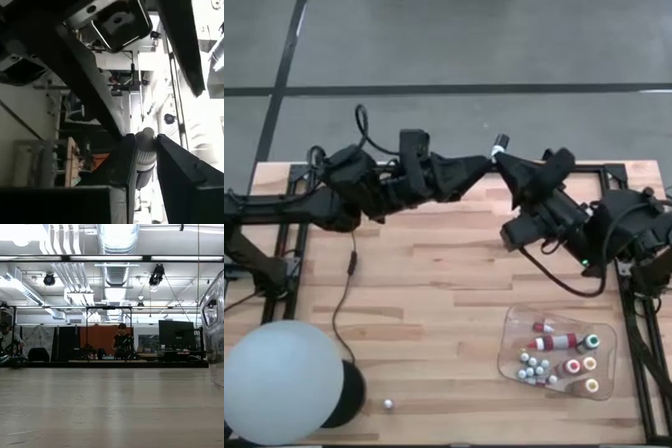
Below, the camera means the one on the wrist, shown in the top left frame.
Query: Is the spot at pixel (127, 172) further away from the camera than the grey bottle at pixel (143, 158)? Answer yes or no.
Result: No
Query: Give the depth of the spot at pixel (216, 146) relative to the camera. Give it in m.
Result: About 2.779 m
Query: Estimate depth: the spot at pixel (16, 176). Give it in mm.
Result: About 2678 mm
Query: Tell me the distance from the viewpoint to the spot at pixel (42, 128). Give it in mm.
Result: About 3841 mm
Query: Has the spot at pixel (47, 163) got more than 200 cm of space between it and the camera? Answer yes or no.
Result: Yes
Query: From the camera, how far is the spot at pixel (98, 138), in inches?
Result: About 143.2 in
